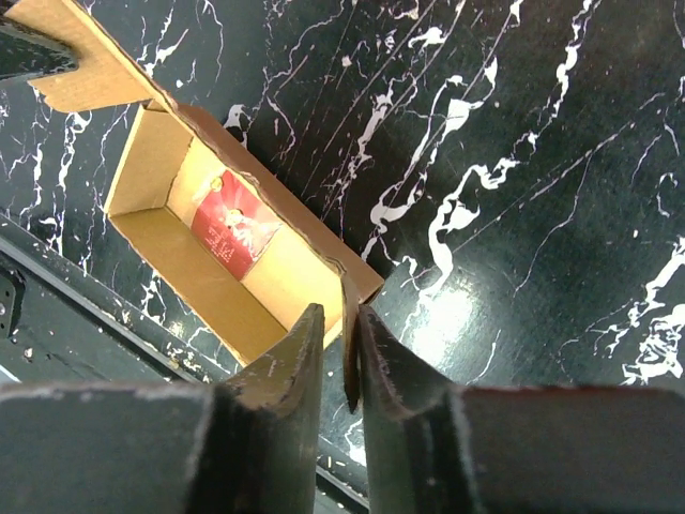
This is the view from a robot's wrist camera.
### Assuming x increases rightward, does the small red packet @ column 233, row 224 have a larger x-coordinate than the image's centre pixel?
no

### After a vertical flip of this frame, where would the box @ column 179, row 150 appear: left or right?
left

